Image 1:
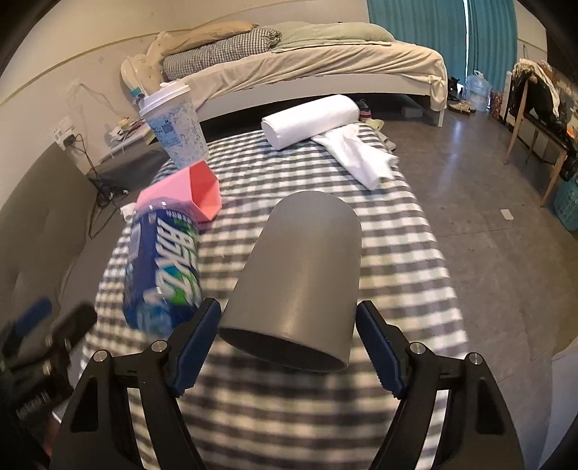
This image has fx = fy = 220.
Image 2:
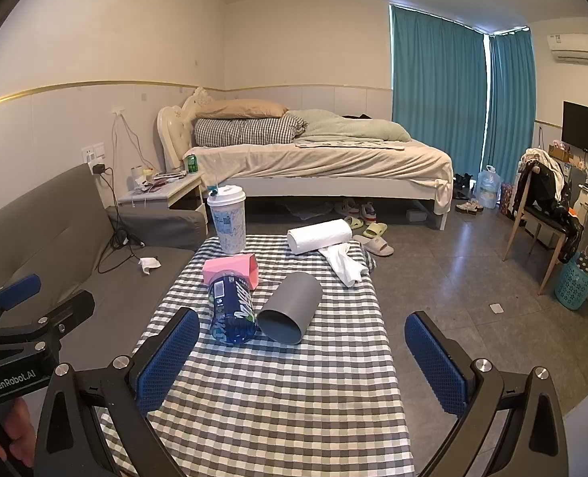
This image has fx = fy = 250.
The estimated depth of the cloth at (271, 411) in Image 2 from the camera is 0.248m.
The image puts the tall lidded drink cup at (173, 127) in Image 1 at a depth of 0.262m.
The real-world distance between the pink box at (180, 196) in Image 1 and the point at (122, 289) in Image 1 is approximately 0.137m.
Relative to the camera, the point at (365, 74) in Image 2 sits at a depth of 2.523m.
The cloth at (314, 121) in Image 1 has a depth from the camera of 0.286m.
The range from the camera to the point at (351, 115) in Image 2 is 2.786m.
